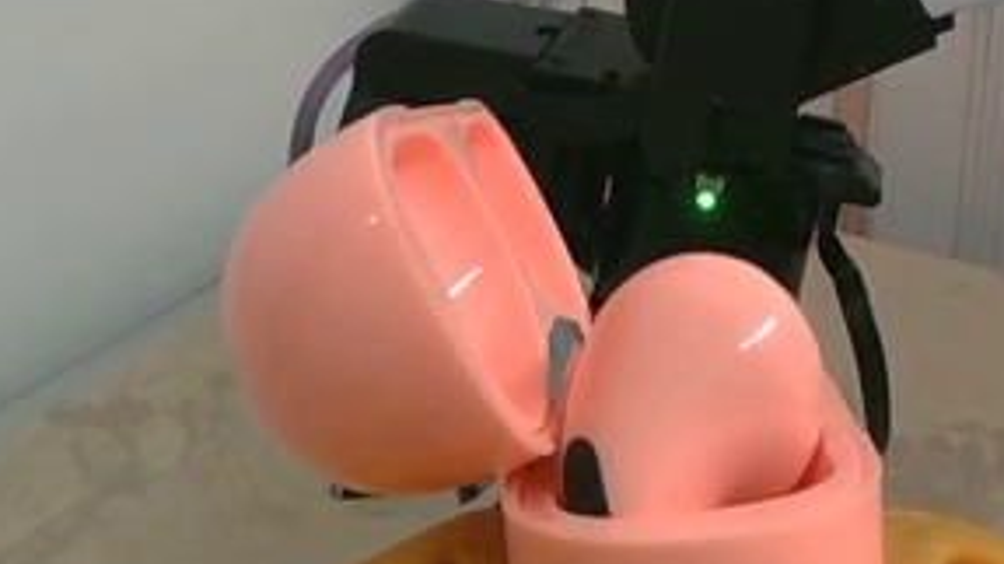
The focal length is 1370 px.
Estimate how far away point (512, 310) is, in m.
0.088
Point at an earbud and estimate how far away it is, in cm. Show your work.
Location: (701, 397)
Endpoints: (571, 385), (830, 385)
Size in the image = 830 - 571 = 259 px
Physical size ≈ 1.5 cm
Depth = focal length × physical size / size in the image = 1370 × 1.5 / 259 = 7.9 cm
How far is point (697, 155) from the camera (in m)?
0.328
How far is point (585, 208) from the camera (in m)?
0.359
